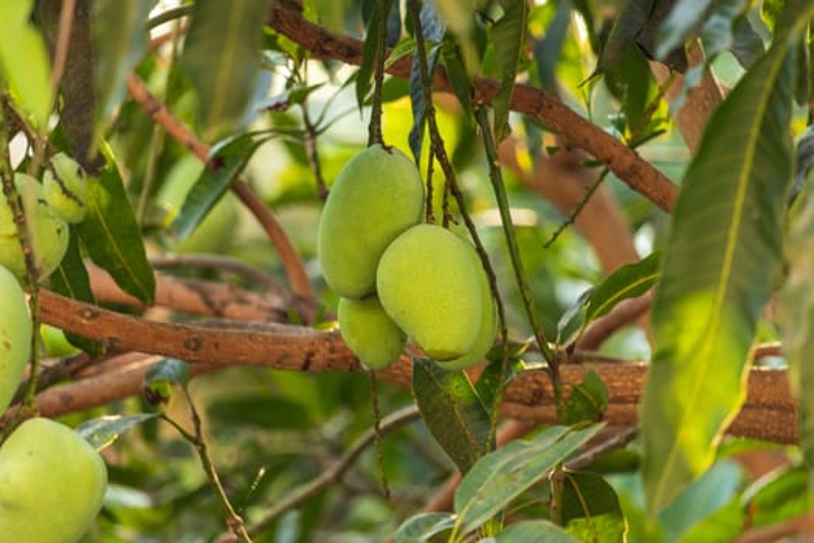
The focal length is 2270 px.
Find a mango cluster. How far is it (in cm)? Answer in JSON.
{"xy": [400, 269], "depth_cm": 131.2}
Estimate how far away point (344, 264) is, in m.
1.357
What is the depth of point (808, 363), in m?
1.032
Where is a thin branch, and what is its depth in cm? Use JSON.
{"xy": [335, 357], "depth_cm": 156.2}
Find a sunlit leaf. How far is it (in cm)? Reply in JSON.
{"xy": [717, 275], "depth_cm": 108.3}
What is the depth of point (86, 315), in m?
1.477
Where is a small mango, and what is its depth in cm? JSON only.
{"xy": [366, 217], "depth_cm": 135.1}
